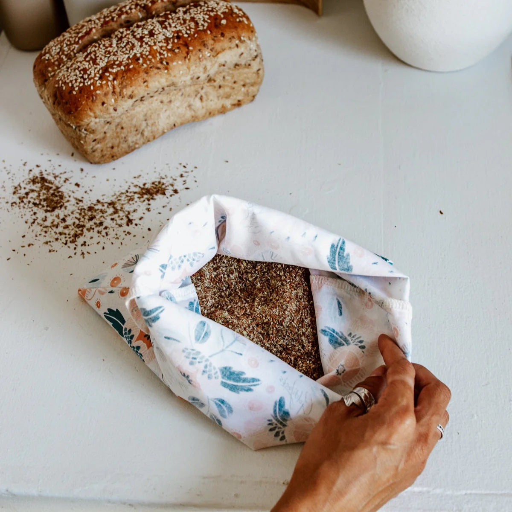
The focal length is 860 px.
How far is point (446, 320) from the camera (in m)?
0.743
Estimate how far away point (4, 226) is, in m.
0.831
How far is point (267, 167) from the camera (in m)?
0.877
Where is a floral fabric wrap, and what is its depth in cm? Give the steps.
Position in the image: (225, 351)
Edges: (81, 292), (409, 341)
Apparent span = sqrt((409 - 81)**2 + (341 - 292)**2) = 332 px
True span ~ 26.3 cm
Distance from the camera = focal length * true span / apparent span = 860 * 26.3 / 332 = 68.1 cm
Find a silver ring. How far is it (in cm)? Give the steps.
Position in the image: (360, 399)
Edges: (345, 395), (374, 402)
Apparent span = sqrt((374 - 345)**2 + (402 - 395)**2) = 30 px
True span ~ 2.2 cm
Distance from the camera = focal length * true span / apparent span = 860 * 2.2 / 30 = 63.1 cm
